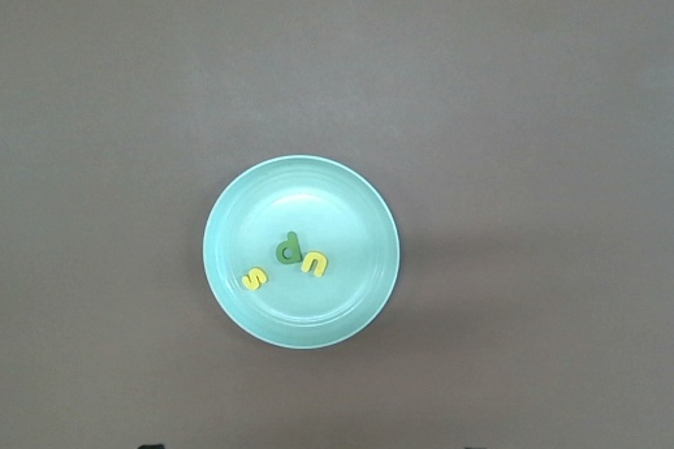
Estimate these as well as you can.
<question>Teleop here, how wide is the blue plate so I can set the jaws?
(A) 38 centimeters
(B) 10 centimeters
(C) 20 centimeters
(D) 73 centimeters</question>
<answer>C</answer>
